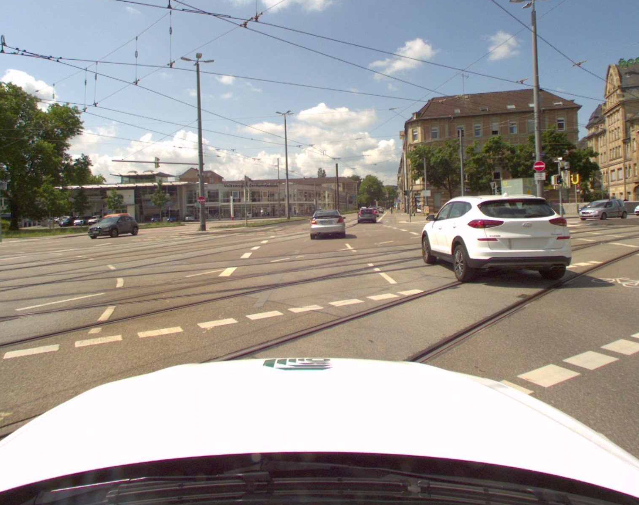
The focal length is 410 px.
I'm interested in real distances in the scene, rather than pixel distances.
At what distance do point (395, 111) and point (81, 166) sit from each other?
49847 mm

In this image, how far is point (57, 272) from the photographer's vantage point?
34.7 feet

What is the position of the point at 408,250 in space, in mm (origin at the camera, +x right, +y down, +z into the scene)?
(2830, -112, 13638)

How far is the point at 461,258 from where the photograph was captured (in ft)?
26.8

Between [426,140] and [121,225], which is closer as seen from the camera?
[121,225]

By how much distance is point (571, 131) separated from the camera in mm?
62975

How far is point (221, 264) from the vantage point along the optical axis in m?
11.3

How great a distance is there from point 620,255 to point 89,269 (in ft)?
46.1

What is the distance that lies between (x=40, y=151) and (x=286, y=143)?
29870 mm

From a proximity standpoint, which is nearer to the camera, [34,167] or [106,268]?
[106,268]

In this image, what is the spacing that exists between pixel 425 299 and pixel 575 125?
70147 mm

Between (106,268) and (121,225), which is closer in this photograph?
(106,268)

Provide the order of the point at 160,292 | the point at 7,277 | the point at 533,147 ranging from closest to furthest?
the point at 160,292 → the point at 7,277 → the point at 533,147

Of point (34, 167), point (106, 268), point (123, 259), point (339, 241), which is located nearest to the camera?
point (106, 268)

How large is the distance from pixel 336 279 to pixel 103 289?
465 cm

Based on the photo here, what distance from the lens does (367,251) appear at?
1366cm

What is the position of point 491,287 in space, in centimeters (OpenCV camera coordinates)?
(287, 55, 727)

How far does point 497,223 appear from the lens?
7.04 m

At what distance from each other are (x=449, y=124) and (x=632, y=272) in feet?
206

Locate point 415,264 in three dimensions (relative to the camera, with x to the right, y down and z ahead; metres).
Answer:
(2.32, 0.25, 10.40)

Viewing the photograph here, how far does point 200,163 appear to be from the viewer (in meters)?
31.5

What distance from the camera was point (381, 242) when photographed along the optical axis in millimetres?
16898

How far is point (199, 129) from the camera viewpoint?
103 feet
